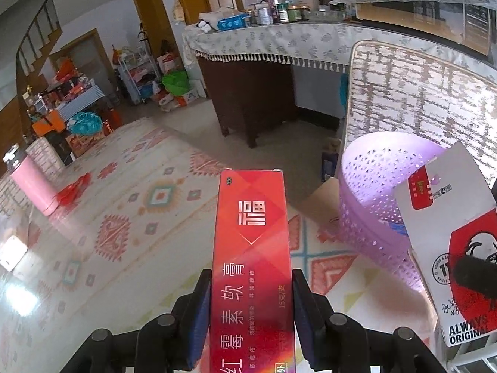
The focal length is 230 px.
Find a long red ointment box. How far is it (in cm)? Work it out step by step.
Pixel: (252, 289)
Endpoints: (211, 290), (291, 288)
Span in pixels = √((291 − 211)² + (290 − 288)²) = 80 px
Actual span ≈ 3.8 cm
Distance from the camera = focal length × actual span ÷ span in pixels = 230 × 3.8 ÷ 80 = 10.9 cm
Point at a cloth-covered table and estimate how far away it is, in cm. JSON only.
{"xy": [273, 42], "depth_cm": 84.5}
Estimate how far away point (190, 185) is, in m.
0.315
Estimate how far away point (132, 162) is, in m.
0.408
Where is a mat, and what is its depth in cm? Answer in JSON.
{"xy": [123, 222], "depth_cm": 29.9}
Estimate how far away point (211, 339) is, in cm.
9.3
